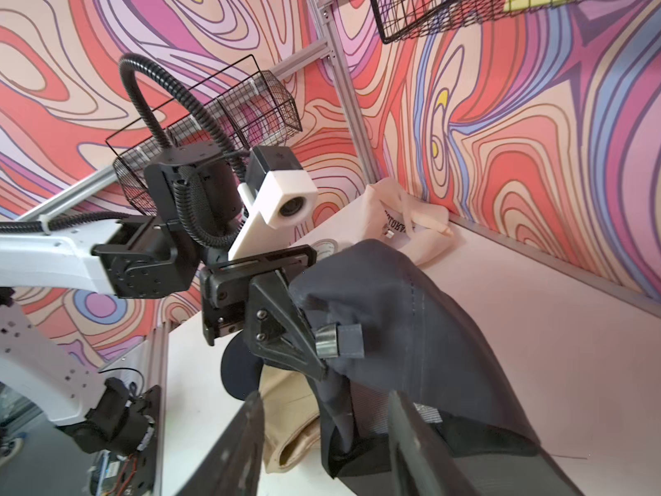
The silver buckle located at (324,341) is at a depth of 6 inches.
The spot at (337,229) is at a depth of 31 inches.
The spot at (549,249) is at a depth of 19 inches.
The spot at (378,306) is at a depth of 6 inches.
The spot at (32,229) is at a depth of 11 inches.
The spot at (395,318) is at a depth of 6 inches.
